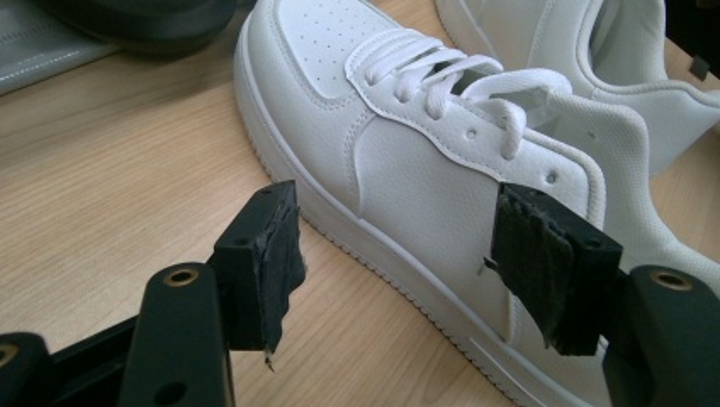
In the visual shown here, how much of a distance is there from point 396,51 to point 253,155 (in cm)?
9.2

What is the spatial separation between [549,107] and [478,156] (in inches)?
1.68

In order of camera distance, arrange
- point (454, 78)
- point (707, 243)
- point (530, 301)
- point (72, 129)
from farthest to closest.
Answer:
point (707, 243) > point (72, 129) > point (454, 78) > point (530, 301)

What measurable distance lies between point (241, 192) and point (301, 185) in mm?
34

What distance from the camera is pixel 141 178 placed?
0.575 ft

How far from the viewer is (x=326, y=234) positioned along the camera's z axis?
7.42 inches

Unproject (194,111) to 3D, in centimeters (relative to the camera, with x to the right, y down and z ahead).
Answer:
(-9.1, -5.1, 20.1)

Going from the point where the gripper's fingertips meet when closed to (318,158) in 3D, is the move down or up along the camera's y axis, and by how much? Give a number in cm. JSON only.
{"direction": "up", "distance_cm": 2.2}

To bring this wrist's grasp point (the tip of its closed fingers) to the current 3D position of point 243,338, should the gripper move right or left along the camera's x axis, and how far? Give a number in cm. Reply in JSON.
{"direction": "left", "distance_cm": 3.4}

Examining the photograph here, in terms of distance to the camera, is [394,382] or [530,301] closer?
[530,301]

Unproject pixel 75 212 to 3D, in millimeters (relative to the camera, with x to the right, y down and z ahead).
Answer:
(-124, 4, 160)

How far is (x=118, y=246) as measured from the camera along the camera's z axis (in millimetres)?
159

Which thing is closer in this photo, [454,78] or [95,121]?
[454,78]

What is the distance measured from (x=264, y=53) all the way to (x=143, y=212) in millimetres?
93

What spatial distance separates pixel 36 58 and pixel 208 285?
19.3 centimetres

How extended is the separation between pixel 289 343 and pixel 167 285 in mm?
107

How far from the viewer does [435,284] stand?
16.1cm

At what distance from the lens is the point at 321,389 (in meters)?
0.159

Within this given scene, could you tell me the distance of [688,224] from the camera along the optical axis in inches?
11.54

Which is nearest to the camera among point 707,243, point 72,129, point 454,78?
point 454,78

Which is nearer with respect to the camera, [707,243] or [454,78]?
[454,78]

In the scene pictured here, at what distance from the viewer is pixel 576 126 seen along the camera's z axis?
0.478 ft

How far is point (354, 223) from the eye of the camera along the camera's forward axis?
0.552 feet

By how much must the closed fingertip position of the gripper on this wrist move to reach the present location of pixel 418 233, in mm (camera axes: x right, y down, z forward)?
(15, 10, 43)

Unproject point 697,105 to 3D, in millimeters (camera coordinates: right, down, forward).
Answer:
(190, -55, 207)

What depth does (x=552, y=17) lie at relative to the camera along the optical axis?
9.51 inches

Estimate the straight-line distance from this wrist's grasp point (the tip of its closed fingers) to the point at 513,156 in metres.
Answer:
0.050
